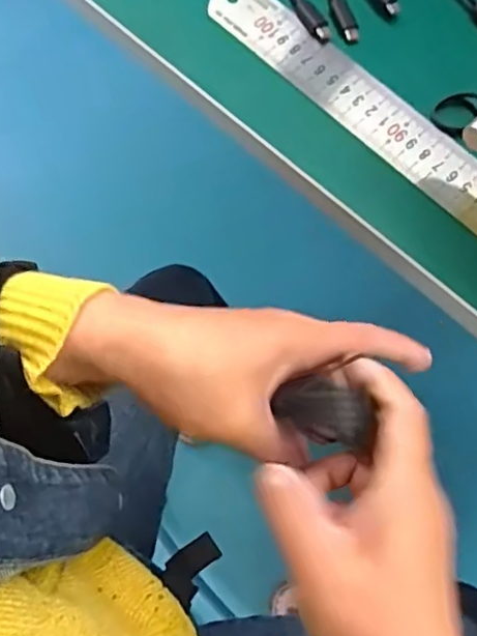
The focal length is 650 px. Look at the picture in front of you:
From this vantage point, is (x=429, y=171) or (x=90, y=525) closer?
(x=90, y=525)

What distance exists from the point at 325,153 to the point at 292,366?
0.559ft

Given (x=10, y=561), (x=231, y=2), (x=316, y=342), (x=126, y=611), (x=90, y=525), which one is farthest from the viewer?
(x=231, y=2)

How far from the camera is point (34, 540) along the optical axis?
20.8 cm

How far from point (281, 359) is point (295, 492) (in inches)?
2.28

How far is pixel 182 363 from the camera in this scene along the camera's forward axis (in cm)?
27.1

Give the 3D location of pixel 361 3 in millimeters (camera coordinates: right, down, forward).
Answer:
(75, -190, 408)

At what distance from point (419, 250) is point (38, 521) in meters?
0.26

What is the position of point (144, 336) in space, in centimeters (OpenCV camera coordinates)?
(-3.9, 0.8, 27.2)

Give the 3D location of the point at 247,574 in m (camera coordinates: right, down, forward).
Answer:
(0.014, 0.383, 0.938)

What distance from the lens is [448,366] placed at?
98.8 centimetres

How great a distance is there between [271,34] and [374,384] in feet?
0.79

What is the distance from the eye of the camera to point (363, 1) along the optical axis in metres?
0.41

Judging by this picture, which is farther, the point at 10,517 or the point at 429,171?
the point at 429,171

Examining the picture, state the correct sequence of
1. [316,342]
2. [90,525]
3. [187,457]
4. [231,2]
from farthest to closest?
[187,457], [231,2], [316,342], [90,525]

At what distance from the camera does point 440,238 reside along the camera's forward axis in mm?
367

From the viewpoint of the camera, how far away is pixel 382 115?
376 millimetres

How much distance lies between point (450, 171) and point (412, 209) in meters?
0.03

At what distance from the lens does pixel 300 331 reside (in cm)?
27.8

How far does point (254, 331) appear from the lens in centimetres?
28.0

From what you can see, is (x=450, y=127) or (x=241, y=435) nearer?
(x=241, y=435)

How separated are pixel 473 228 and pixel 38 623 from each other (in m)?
0.29

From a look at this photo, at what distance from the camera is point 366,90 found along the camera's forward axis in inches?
15.01
